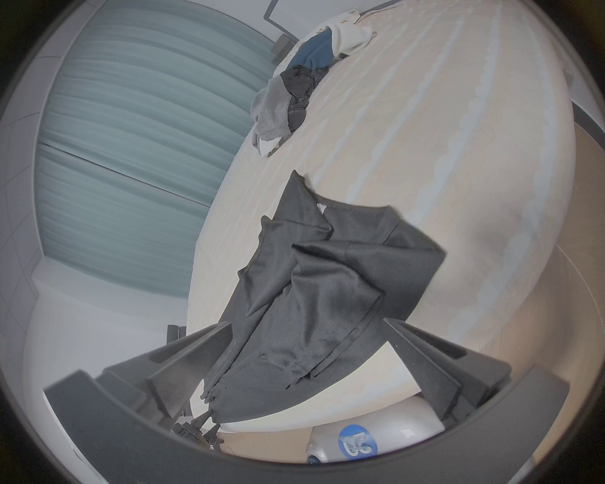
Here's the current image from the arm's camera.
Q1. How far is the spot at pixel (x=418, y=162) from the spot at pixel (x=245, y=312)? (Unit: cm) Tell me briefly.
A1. Looks like 31.6 cm.

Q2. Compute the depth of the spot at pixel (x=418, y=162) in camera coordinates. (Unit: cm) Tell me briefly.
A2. Around 11.8 cm.

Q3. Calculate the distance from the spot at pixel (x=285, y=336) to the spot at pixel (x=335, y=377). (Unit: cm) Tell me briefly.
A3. They're about 7.4 cm apart.

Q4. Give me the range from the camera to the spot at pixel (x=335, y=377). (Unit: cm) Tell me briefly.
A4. I'd estimate 11.6 cm.

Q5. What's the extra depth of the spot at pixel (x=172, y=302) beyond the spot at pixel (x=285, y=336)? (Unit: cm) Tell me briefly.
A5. The gap is 169.8 cm.

